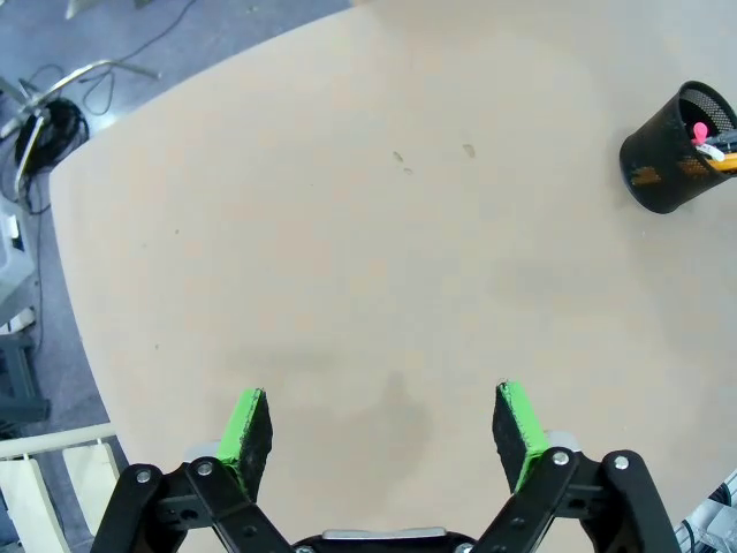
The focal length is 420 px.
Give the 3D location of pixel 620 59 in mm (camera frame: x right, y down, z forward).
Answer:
(260, -230, 331)

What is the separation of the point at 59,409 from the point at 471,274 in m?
1.505

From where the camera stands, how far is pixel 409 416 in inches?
11.54

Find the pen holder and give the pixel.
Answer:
[679,148]

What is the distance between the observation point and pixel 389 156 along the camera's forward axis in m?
0.320

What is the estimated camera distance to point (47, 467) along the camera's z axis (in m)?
1.078

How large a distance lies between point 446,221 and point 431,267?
0.038 metres

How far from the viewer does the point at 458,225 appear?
311 millimetres

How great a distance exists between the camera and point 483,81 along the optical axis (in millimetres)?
328

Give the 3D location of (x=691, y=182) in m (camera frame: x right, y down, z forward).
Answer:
(0.252, -0.078, 0.250)

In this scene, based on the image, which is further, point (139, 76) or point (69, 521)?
point (139, 76)

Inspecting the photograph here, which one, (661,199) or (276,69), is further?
(276,69)

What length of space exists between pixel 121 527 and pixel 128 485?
0.015 m

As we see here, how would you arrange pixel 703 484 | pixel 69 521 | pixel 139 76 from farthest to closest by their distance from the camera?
pixel 139 76 > pixel 69 521 > pixel 703 484

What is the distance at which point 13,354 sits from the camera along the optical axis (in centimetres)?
107.1

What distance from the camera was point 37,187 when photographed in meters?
1.266

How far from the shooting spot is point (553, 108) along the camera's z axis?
0.324 meters

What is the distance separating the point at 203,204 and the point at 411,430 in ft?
0.791
